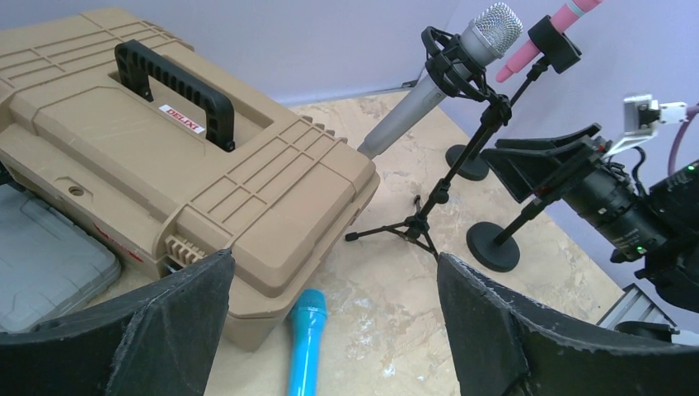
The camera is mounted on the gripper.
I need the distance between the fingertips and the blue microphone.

33.9 cm.

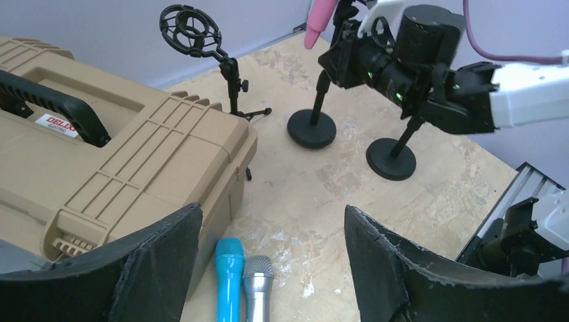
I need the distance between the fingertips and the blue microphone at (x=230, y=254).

31.7 cm.

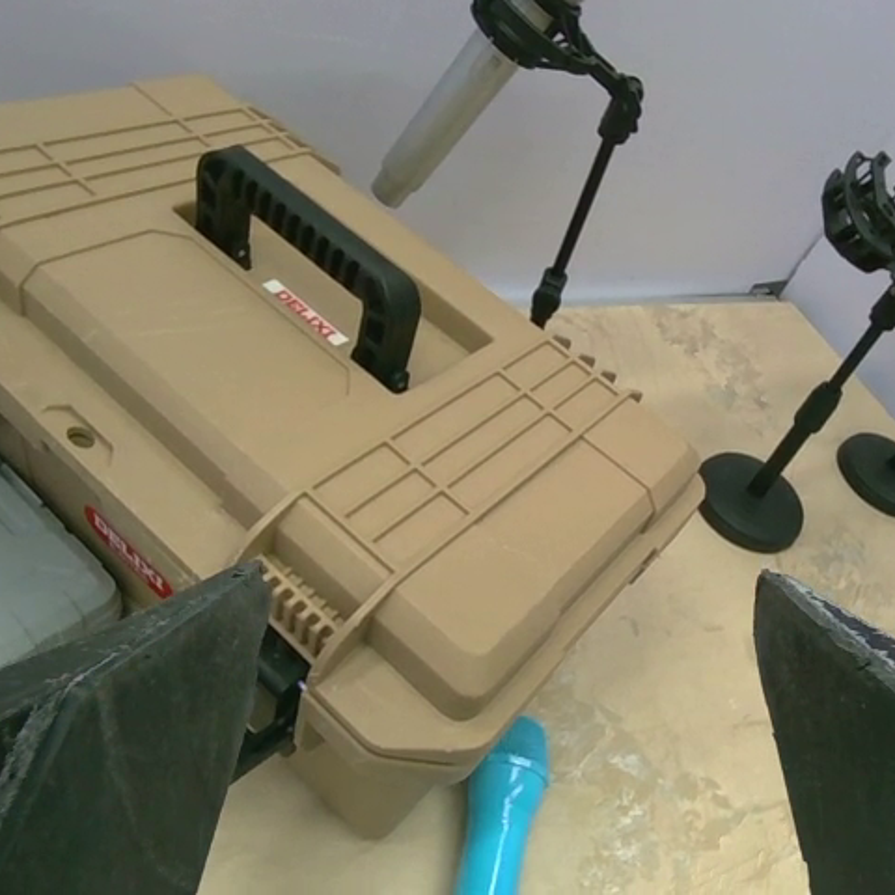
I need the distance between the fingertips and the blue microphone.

35.1 cm.

